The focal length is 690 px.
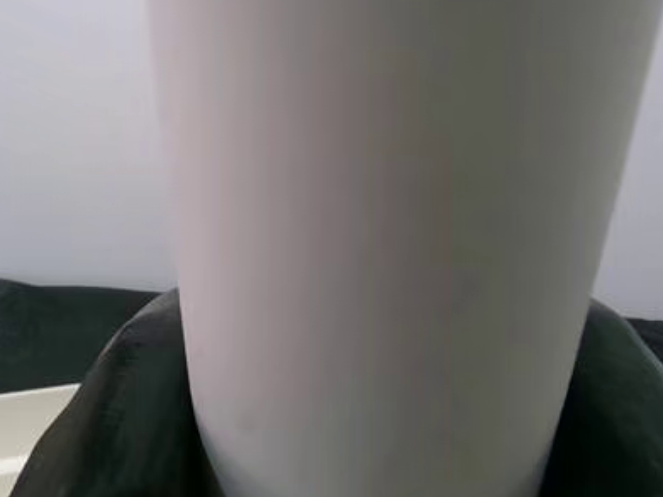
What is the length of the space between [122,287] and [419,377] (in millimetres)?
386

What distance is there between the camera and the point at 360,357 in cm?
5.4

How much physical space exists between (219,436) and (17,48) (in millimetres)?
377

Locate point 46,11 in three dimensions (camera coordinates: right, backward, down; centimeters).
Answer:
(-16.0, -36.9, -13.3)

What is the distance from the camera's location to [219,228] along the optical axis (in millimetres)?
55

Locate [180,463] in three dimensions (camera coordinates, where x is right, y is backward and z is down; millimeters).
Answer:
(-14, -61, 19)

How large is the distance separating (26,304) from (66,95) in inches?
5.14

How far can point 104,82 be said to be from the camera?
381 millimetres

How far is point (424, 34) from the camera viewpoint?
5.0 centimetres

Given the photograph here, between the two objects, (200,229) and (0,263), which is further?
(0,263)

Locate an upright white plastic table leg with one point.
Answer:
[401,173]

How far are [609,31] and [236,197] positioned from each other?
0.032 meters

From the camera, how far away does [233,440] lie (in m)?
0.061

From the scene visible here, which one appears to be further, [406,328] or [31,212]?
[31,212]

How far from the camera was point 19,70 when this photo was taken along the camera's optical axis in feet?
1.238

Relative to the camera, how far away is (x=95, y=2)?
1.210ft

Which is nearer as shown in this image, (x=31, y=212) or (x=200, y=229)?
(x=200, y=229)

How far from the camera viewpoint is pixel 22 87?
380 millimetres
